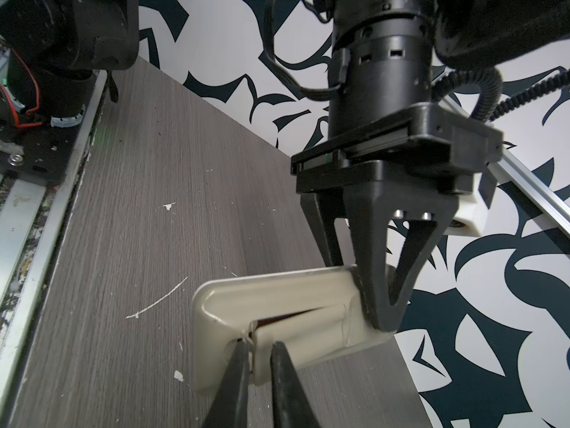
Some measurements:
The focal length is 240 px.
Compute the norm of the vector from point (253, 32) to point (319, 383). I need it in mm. Approximately 661 mm.
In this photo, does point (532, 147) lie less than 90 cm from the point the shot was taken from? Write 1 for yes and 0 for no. 1
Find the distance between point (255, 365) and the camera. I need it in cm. I'd estimate 8.9 cm.
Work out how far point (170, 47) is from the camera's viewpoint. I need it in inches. Somewhere near 20.1 in.
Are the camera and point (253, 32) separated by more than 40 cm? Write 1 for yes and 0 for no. 1
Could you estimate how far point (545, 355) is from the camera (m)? Looks like 0.519 m.
